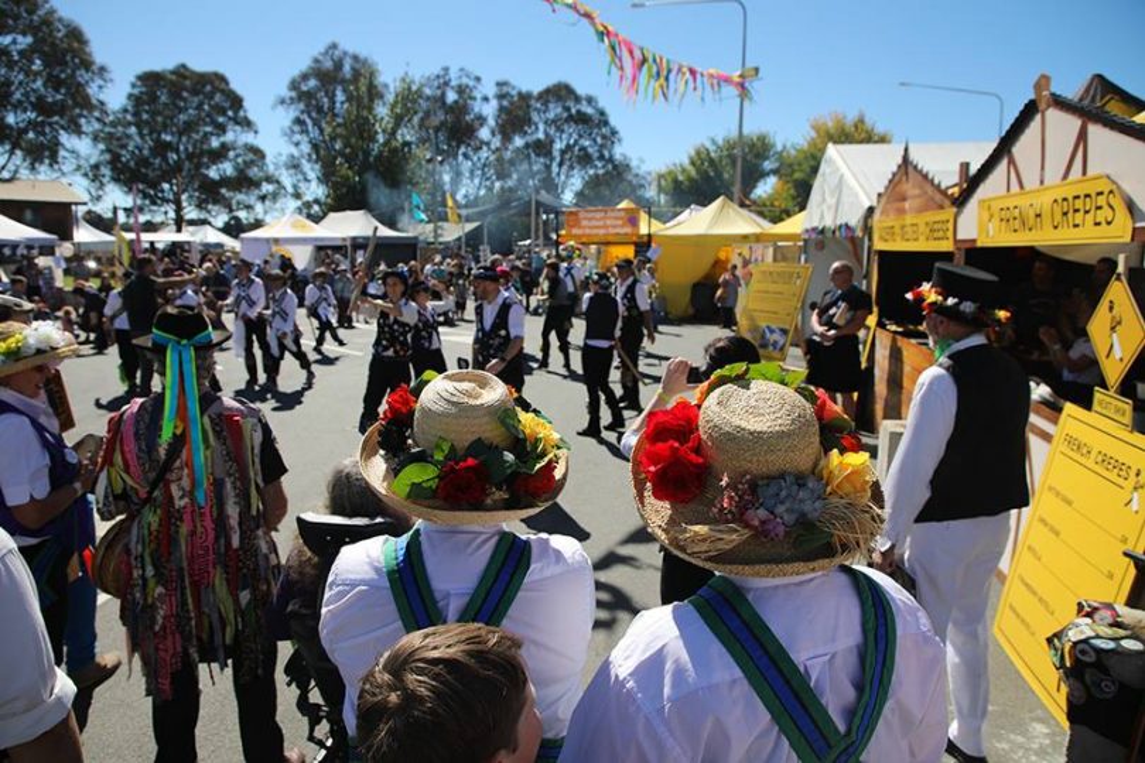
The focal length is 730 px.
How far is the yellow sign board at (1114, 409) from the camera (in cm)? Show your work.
Endpoints: (1092, 397), (1133, 417)
Physical span: about 20.8 cm
Apparent span = sqrt((1133 - 1092)^2 + (417 - 397)^2) = 46 px
Depth = focal length * physical span / apparent span = 730 * 20.8 / 46 = 330.1 cm
